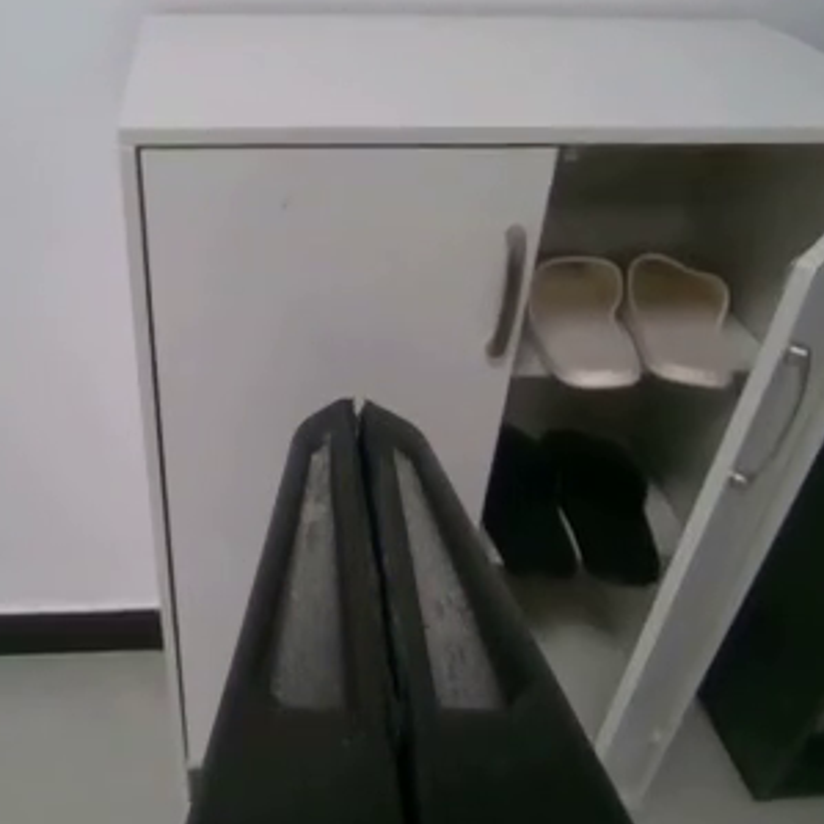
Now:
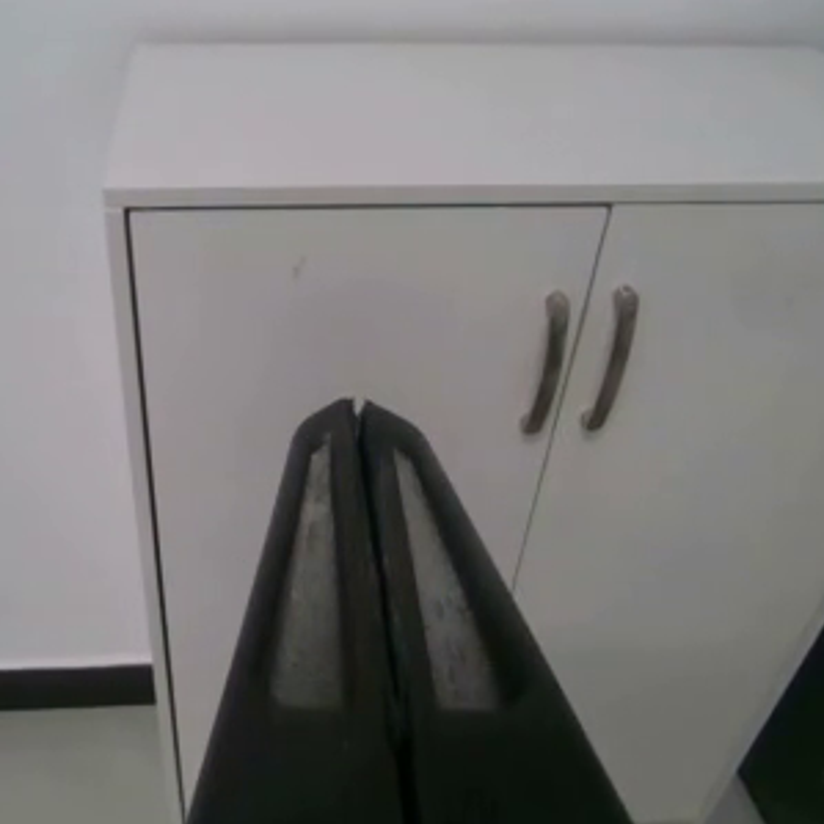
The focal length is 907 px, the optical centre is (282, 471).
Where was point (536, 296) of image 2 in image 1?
[496, 229]
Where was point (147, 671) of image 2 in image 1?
[155, 616]
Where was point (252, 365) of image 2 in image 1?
[247, 290]
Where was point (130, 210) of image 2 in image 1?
[142, 148]
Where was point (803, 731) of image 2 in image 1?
[762, 664]
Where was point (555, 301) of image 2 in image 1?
[514, 234]
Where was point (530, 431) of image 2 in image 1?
[495, 354]
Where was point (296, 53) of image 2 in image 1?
[288, 24]
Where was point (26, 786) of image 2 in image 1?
[37, 722]
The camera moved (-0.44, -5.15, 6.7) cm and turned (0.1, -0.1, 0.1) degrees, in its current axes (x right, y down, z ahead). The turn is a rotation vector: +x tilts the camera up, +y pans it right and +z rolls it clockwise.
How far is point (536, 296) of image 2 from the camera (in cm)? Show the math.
In image 1: (496, 229)
Lens distortion: small
Corrected for the turn = (496, 229) rotated by (-0.1, 0.1, -0.1) degrees = (497, 230)
Disparity in y = 230 − 296 = -66 px
Pixels from centre = 230 − 471 = -241 px
Depth = (focal length × move down − pixels from centre × move ahead) ÷ disparity = (907 × (-5.15) − (-241) × 6.7) ÷ (-66) = (-4671.05 − (-1614.7)) ÷ (-66) = -3056.35 ÷ (-66) = 46.3 cm
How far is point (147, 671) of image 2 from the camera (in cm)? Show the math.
In image 1: (155, 616)
Lens distortion: small
Corrected for the turn = (155, 616) rotated by (-0.1, 0.1, -0.1) degrees = (157, 618)
Disparity in y = 618 − 671 = -53 px
Pixels from centre = 618 − 471 = 147 px
Depth = (focal length × move down − pixels from centre × move ahead) ÷ disparity = (907 × (-5.15) − 147 × 6.7) ÷ (-53) = (-4671.05 − 984.9) ÷ (-53) = -5655.95 ÷ (-53) = 106.7 cm
